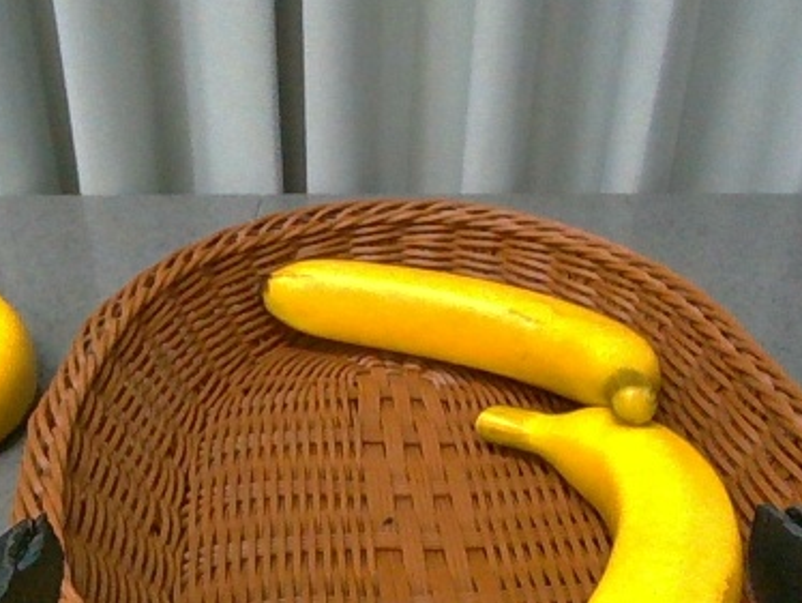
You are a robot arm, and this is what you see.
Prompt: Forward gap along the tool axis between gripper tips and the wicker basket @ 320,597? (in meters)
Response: Around 0.127 m

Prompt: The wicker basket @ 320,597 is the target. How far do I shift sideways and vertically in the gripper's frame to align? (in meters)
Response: 0.005 m left / 0.146 m down

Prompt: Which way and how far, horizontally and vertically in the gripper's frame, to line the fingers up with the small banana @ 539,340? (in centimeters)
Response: 8.6 cm right / 10.7 cm down

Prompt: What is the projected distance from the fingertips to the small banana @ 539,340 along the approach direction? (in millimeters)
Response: Around 230 mm

